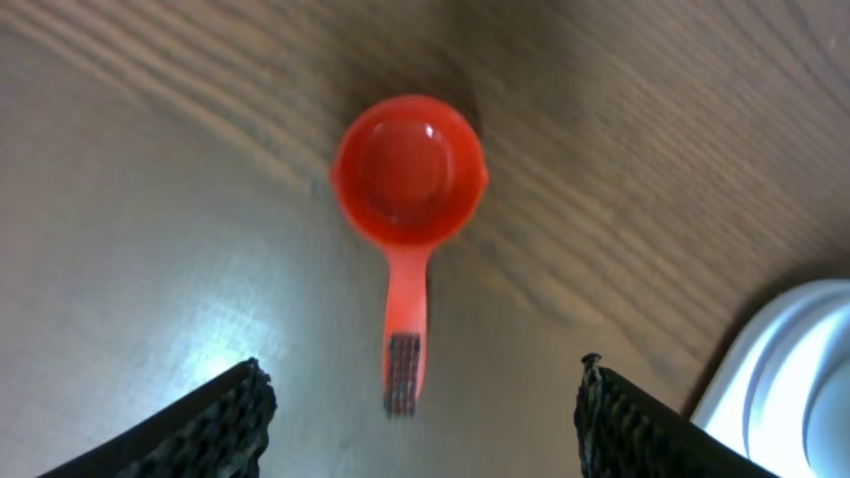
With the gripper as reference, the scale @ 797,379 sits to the right.
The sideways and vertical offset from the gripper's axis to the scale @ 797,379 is 20 centimetres right and 10 centimetres down.
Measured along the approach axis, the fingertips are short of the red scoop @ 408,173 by 13 centimetres.
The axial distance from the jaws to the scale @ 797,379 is 10 centimetres.
